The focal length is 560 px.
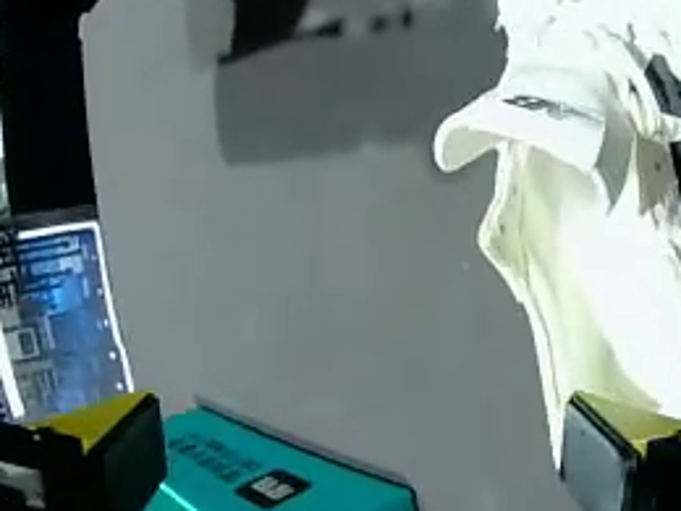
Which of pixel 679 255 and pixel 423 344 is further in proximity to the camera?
pixel 423 344

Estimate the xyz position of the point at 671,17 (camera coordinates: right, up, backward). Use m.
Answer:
(0.145, 0.103, -0.195)

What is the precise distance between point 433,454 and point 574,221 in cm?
25.7

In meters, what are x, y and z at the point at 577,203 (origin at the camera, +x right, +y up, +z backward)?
(0.105, 0.022, -0.231)

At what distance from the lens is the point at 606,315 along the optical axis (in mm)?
218

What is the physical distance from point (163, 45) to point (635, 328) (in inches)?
23.62

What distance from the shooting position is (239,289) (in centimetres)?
57.5

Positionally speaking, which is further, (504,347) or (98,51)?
(98,51)

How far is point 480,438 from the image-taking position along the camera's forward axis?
380 mm

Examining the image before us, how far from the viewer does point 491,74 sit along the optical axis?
0.318 m

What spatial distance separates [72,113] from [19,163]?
0.333 meters

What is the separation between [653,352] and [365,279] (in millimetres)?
260

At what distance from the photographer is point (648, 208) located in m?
0.167

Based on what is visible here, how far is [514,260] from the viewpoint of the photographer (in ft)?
0.701

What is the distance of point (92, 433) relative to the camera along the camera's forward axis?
8.4cm

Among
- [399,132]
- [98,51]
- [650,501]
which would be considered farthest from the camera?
[98,51]

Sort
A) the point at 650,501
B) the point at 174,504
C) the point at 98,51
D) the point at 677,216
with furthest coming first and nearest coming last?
1. the point at 98,51
2. the point at 174,504
3. the point at 677,216
4. the point at 650,501

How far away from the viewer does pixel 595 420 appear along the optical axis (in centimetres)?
9.1

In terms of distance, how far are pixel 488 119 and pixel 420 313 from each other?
265mm

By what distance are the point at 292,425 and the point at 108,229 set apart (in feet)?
1.621

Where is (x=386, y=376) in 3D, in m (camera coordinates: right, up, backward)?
(0.036, -0.097, -0.439)

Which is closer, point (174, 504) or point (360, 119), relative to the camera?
point (360, 119)

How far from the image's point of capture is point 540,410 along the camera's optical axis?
13.36 inches
